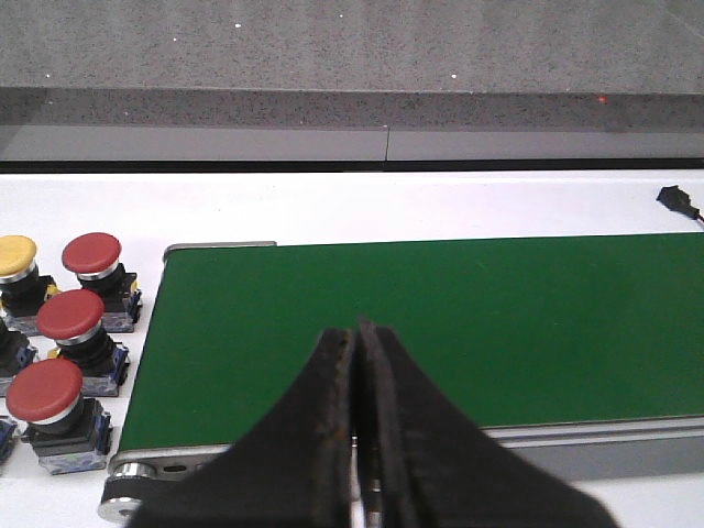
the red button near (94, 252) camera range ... 37.2cm.
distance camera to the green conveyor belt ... 34.1cm.
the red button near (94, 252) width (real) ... 3.7cm.
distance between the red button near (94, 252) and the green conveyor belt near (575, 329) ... 32.2cm.
